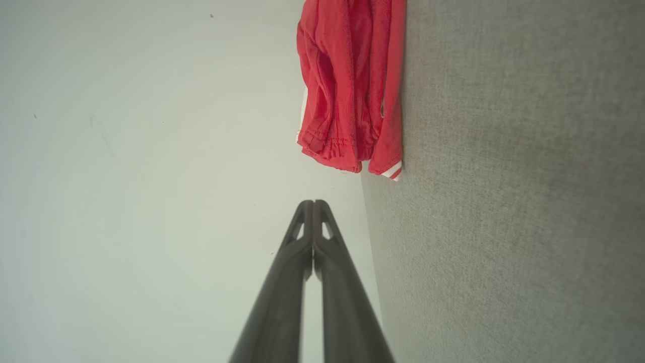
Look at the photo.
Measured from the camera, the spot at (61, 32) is 38.2 cm away.
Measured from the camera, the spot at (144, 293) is 64.4 cm away.
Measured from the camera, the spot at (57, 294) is 60.4 cm away.
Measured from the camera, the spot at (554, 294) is 10.3 cm away.
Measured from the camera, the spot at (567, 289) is 9.7 cm away.
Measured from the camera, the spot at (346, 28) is 18.3 cm away.
